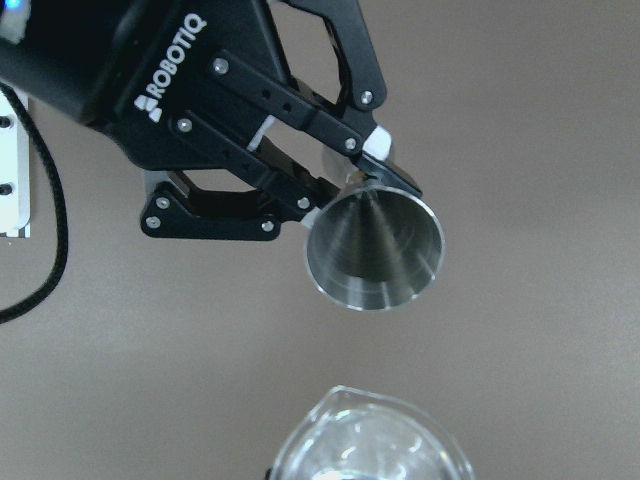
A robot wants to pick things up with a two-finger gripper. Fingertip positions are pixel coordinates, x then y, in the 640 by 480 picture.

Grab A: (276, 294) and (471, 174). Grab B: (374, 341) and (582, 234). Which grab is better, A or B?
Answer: A

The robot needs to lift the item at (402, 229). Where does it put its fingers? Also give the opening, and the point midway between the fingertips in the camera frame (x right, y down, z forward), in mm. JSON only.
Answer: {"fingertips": [[286, 234], [467, 253]], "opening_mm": 70, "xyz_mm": [21, 2, 180]}

